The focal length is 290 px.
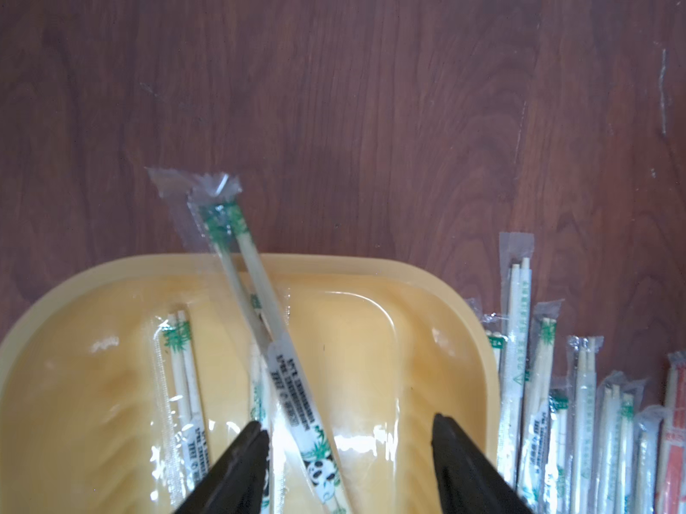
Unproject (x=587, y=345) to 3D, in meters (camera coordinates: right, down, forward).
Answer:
(0.160, 0.054, 0.181)

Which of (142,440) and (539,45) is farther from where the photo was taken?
(539,45)

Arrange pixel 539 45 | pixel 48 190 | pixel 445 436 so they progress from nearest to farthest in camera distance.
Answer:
pixel 445 436 → pixel 48 190 → pixel 539 45

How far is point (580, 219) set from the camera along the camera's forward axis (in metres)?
0.180

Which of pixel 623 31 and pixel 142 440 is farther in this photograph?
pixel 623 31

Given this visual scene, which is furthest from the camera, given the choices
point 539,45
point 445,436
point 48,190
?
point 539,45

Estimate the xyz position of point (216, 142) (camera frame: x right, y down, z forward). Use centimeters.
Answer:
(-6.5, -5.6, 15.3)

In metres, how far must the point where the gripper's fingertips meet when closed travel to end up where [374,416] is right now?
0.080

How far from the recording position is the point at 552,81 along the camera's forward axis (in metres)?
0.175

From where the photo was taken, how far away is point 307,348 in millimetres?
160

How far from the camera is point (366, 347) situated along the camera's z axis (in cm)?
16.4

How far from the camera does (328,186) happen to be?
16.1 centimetres

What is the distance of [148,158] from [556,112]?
0.777 ft

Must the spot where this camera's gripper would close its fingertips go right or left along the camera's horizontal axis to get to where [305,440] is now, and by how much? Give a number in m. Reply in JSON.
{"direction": "left", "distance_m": 0.024}

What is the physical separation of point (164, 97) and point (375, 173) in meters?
0.114

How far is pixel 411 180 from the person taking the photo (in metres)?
0.166

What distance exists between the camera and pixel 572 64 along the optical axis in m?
0.177

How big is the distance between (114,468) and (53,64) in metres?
0.184

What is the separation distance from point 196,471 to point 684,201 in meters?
0.344

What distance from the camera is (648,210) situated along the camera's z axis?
0.186 m

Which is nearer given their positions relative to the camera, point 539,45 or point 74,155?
point 74,155

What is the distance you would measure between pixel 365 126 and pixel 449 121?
2.01 inches

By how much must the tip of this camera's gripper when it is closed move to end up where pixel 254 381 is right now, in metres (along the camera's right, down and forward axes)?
(-0.051, 0.011, 0.061)

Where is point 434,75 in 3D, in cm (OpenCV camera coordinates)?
(5.4, -9.9, 16.6)

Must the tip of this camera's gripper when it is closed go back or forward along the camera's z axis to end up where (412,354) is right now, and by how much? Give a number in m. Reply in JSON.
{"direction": "forward", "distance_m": 0.069}

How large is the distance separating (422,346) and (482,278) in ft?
0.183

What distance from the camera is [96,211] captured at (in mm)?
147
